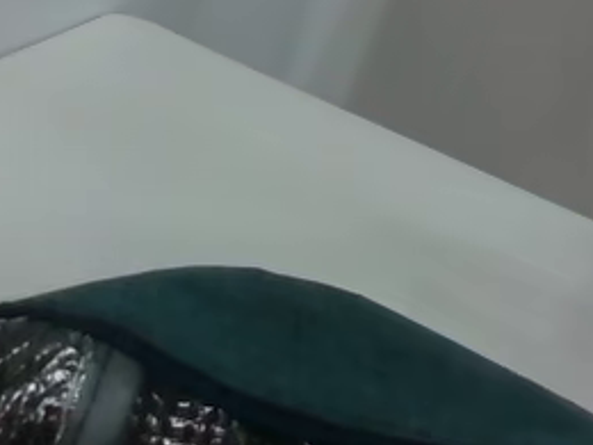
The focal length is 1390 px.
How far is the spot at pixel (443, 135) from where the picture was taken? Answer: 1.64 m
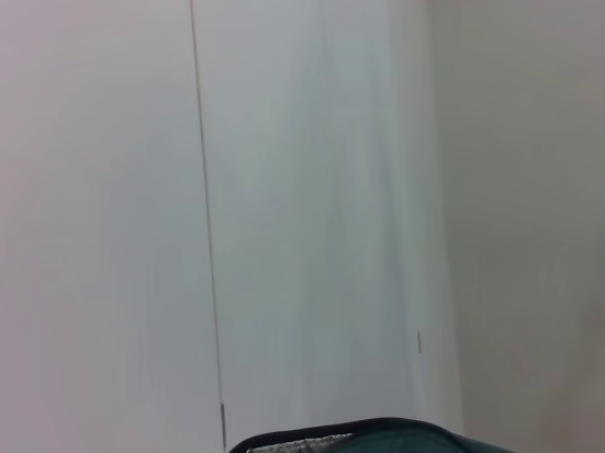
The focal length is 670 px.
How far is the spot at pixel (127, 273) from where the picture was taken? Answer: 0.54 m
